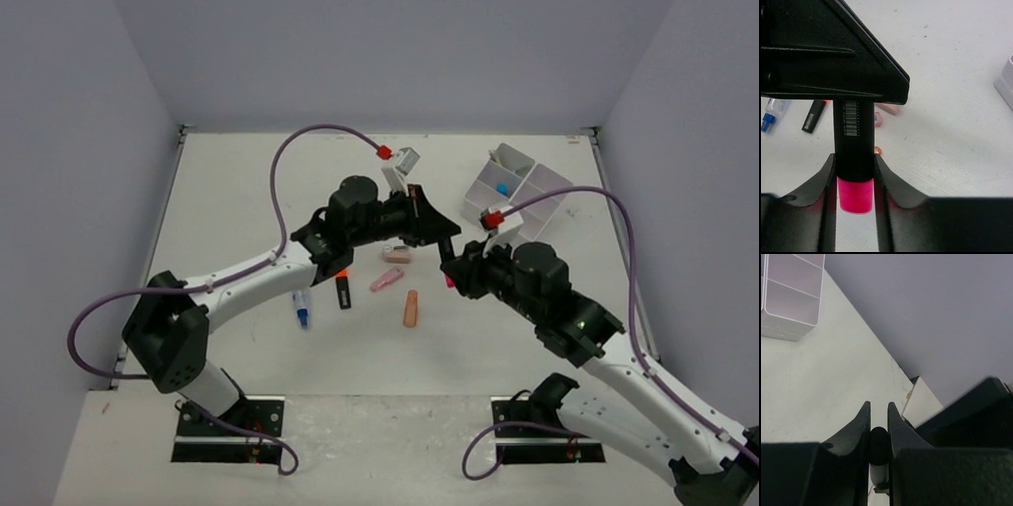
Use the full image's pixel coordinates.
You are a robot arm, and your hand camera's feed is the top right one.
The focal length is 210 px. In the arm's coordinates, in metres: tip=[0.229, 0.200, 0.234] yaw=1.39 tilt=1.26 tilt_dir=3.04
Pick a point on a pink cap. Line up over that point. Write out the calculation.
Pink cap: at (855, 197)
Spot straight below the gripper: (857, 153)
Gap right in the image: about -0.004 m
Gap up in the image: about -0.029 m
Image right, in the arm's axes = (cos(yaw), sin(yaw)) = (cos(1.39), sin(1.39)) = (0.180, 0.984)
Image up, in the arm's axes = (-sin(yaw), cos(yaw)) = (-0.984, 0.180)
Move = gap right * image right + gap up * image up = -0.004 * (0.180, 0.984) + (-0.029) * (-0.984, 0.180) = (0.028, -0.009) m
Target = tip + move = (0.229, 0.200) + (0.028, -0.009) = (0.257, 0.191) m
Length of the move = sqrt(0.028^2 + (-0.009)^2) = 0.029 m
Lined up to begin with (within 0.02 m)? 0.029 >= 0.02, so no
